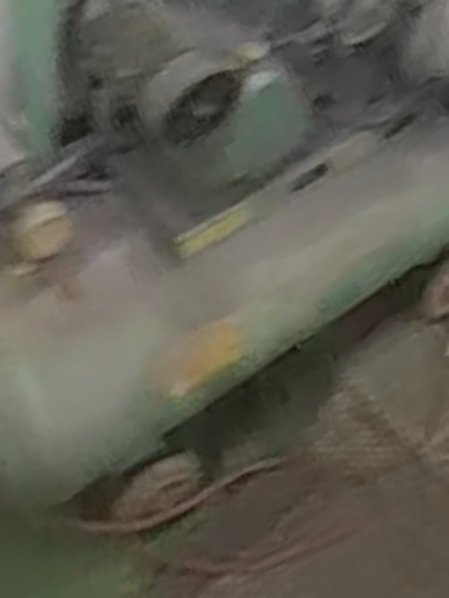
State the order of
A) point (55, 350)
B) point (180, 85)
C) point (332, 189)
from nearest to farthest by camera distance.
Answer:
point (180, 85) < point (55, 350) < point (332, 189)

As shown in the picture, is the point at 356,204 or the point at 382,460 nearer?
the point at 356,204

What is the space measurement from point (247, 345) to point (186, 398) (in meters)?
0.10

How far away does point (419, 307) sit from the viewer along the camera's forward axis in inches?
70.40

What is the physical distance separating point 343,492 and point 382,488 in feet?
0.19

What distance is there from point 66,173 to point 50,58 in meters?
0.14

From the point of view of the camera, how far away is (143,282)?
134.2cm

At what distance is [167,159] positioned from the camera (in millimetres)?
1398

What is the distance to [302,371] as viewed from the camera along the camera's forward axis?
1.75 m

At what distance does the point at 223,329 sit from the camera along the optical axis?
1411 mm

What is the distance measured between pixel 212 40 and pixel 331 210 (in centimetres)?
32.9

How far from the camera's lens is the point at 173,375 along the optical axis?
138.7cm

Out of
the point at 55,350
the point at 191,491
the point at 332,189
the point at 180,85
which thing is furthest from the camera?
the point at 191,491

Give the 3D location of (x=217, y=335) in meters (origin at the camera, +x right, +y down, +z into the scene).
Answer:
(-0.009, 0.044, 1.408)

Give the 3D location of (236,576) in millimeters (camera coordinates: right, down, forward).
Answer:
(16, 367, 1578)

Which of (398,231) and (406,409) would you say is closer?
(398,231)

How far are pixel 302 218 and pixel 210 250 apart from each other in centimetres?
13.9

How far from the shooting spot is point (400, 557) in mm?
1613

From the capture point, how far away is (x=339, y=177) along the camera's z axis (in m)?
1.46

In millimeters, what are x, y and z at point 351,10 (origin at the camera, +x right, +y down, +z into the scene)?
(144, -322, 1237)

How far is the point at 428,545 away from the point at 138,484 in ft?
1.36

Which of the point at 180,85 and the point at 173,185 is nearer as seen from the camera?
the point at 180,85

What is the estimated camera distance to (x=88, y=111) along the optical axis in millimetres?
1407
